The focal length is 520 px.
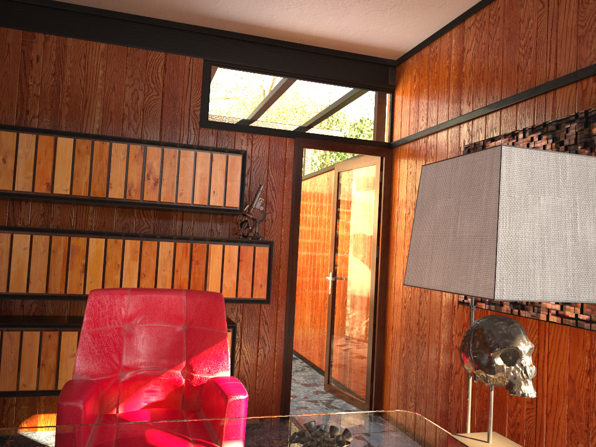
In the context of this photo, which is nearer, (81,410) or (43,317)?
(81,410)

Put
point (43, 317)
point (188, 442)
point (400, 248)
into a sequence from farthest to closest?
point (400, 248)
point (43, 317)
point (188, 442)

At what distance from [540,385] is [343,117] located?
2.17 meters

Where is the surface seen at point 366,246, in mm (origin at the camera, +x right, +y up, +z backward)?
(518, -174, -3913)

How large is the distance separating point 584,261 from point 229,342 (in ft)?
7.87

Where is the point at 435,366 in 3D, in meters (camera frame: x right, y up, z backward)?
(0.81, -0.85, -3.07)

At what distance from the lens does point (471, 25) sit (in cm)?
294

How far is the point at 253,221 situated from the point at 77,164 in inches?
41.9

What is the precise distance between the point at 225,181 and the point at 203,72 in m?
0.81

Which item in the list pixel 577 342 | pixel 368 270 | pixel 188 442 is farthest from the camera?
pixel 368 270

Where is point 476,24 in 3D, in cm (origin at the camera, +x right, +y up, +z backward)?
(100, 112, -289)

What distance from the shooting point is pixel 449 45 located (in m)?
3.15

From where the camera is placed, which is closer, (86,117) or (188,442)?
(188,442)

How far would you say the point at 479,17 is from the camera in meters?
2.87

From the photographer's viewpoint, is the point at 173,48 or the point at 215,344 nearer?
the point at 215,344

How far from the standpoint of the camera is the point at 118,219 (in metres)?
3.20

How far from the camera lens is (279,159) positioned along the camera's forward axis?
352cm

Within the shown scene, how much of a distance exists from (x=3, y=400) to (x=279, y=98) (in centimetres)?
252

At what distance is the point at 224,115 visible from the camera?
3.44 meters

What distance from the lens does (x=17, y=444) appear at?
1294mm

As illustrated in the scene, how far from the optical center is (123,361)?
211cm

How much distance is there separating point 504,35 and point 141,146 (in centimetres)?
205

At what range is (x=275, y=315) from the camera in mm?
3475
